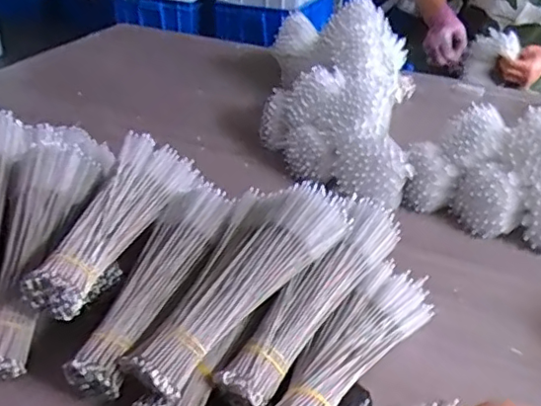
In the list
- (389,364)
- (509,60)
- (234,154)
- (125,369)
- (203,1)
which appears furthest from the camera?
(203,1)

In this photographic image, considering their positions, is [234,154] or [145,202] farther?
[234,154]

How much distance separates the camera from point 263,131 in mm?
964

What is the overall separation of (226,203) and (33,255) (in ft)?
0.66

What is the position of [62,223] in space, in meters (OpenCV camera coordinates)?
(-0.207, 0.021, 0.584)

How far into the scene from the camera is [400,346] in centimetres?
59.1

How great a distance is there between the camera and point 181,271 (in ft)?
1.86

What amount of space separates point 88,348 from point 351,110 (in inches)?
19.47

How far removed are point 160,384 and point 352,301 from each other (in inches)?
8.10

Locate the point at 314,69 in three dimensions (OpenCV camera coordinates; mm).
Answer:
(70, -211, 921)

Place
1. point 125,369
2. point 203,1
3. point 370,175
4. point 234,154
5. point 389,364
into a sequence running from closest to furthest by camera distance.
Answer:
point 125,369 < point 389,364 < point 370,175 < point 234,154 < point 203,1

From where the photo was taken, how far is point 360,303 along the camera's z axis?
579mm

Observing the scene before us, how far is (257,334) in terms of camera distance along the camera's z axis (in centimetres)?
53.1

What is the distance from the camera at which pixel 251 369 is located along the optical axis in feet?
1.64

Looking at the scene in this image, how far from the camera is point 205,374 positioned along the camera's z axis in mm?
517

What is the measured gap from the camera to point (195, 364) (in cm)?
49.8

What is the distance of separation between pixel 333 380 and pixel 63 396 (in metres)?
0.24

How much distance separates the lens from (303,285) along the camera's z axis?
553mm

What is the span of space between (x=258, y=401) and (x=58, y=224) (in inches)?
10.48

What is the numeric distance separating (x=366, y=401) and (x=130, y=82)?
0.99m

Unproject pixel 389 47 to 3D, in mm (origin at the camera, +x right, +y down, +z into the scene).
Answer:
(242, -315, 1179)

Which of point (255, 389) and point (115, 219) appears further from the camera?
point (115, 219)

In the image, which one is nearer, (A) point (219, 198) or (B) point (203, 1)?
(A) point (219, 198)
